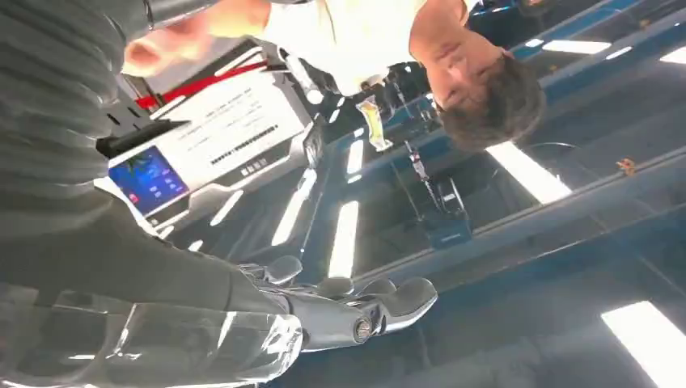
The camera is separated from the point at <430, 274> by 2.6 m.
